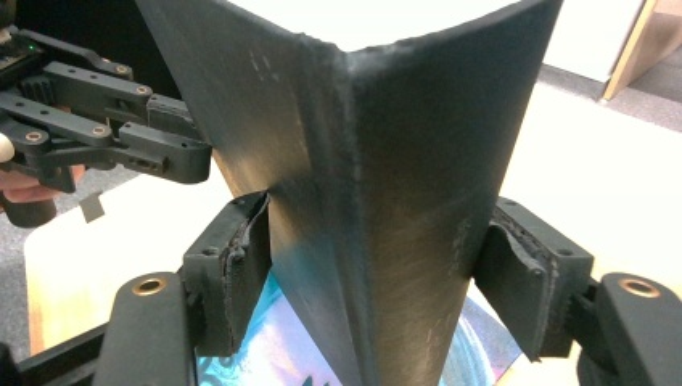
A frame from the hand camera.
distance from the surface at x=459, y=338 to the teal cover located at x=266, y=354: 122 mm
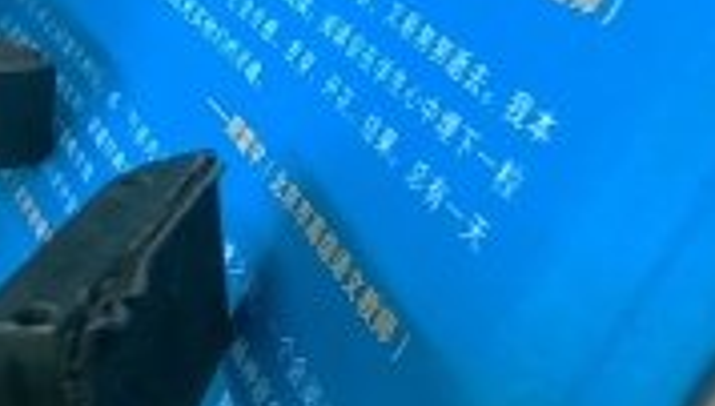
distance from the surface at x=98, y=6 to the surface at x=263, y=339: 73 mm
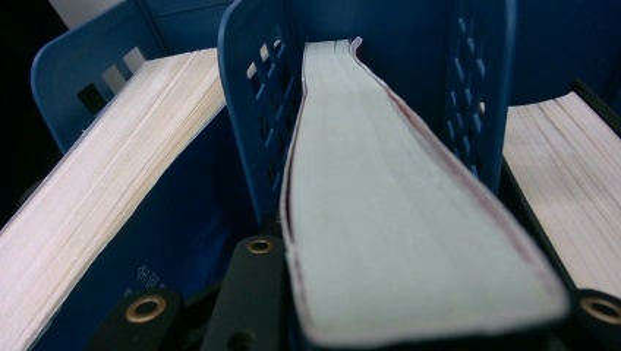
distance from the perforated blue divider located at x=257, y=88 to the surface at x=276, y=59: 25 mm
